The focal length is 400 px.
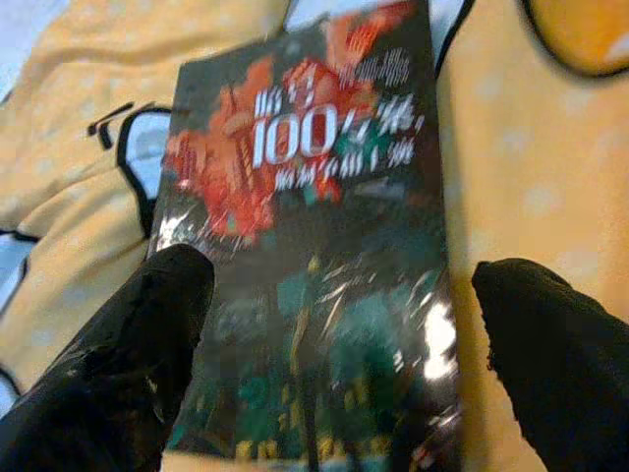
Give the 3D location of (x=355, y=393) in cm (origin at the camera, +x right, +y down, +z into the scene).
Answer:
(1.5, 5.7, 14.4)

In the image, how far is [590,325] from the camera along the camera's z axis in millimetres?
67

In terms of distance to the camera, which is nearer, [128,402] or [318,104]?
[128,402]

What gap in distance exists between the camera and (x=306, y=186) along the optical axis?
7.15 inches

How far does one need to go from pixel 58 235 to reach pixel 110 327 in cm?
18.1

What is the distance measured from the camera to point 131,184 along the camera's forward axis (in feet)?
0.722

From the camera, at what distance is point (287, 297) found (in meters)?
0.166

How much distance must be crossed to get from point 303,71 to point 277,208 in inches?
3.02

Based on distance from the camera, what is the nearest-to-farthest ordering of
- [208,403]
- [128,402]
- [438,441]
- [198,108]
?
1. [128,402]
2. [438,441]
3. [208,403]
4. [198,108]

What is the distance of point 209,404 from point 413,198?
4.65 inches

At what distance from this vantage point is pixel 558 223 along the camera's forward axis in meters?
0.150

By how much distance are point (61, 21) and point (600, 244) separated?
374 mm

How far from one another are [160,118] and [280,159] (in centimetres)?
9.4

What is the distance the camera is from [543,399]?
2.87 inches

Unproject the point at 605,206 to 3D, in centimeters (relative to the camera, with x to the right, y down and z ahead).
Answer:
(10.6, -1.0, 14.5)

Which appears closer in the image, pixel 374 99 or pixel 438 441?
pixel 438 441

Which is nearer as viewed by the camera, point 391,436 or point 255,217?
point 391,436

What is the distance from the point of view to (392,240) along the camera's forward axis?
159 millimetres

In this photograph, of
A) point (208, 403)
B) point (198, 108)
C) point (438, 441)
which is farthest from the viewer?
point (198, 108)

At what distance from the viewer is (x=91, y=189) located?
0.720 ft

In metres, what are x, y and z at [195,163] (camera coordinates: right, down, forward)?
(-0.062, -0.037, 0.208)

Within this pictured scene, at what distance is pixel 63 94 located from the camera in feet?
0.901

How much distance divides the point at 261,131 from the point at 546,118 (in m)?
0.129
